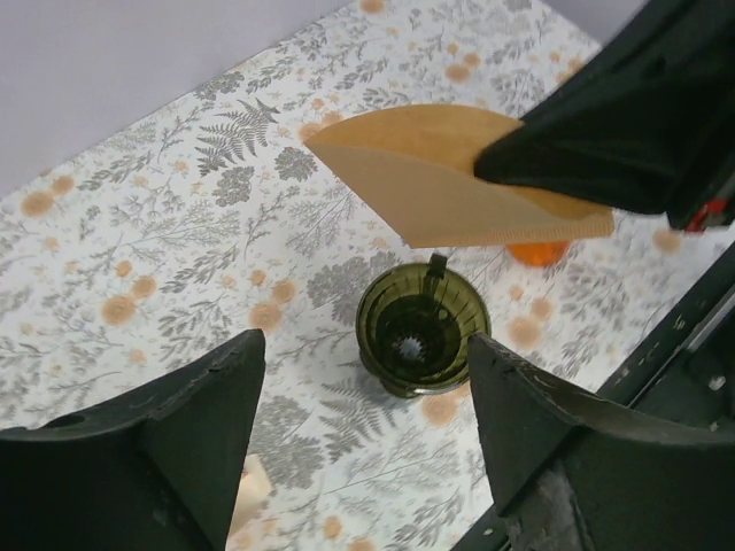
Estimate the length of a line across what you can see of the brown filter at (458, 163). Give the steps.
True size ≈ 6.1 cm
Endpoints: (456, 105), (461, 244)
Size in pixels = √((461 − 456)² + (244 − 105)²) = 139 px
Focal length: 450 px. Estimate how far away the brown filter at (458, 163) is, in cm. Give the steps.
Distance from the camera = focal length × true size / size in pixels = 450 × 6.1 / 139 = 19.7 cm
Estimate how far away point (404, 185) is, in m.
0.20
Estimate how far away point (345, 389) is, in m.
0.53
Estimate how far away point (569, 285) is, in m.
0.59
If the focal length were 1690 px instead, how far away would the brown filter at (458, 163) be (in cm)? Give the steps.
Distance from the camera = focal length × true size / size in pixels = 1690 × 6.1 / 139 = 74.2 cm
